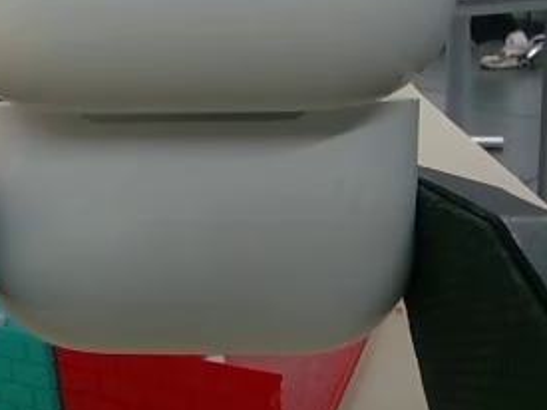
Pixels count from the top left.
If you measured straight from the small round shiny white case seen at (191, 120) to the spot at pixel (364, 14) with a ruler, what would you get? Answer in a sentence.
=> As the crow flies, the small round shiny white case seen at (191, 120) to the spot at pixel (364, 14) is 2.1 cm.
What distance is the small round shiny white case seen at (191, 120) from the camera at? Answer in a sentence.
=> Seen from the camera, the small round shiny white case seen at (191, 120) lies at a depth of 8.6 cm.
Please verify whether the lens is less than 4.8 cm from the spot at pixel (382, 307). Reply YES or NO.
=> NO
